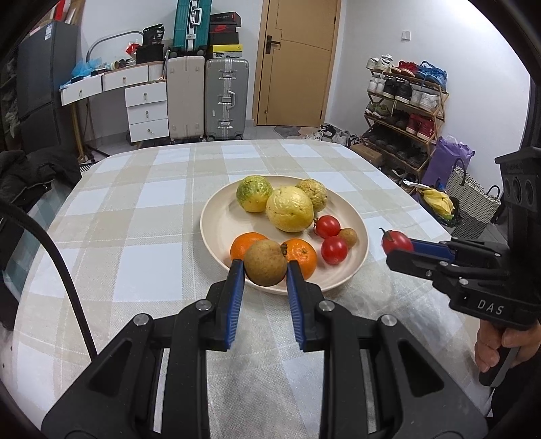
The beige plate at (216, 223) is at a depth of 28.8 centimetres.
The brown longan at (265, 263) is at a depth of 11.7 centimetres.
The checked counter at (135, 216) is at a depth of 29.2 centimetres.
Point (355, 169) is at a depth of 51.9 centimetres.
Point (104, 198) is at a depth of 32.0 centimetres.
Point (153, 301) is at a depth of 19.1 centimetres.
